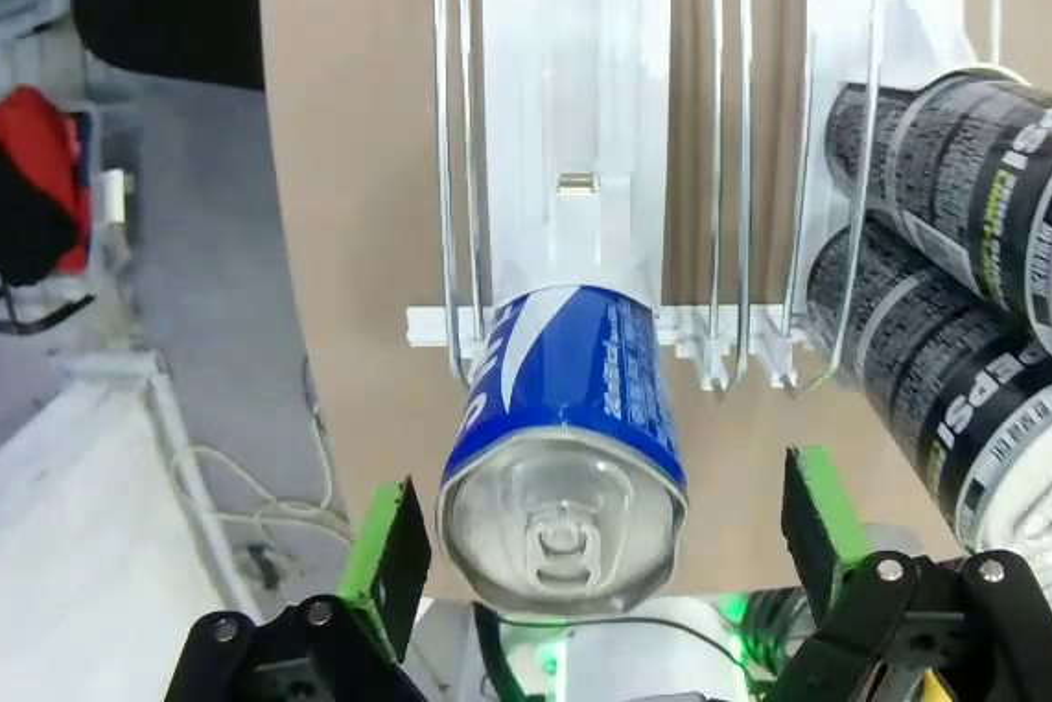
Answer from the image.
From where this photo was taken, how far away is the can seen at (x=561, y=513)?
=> 12.2 cm
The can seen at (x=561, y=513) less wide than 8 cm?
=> Yes
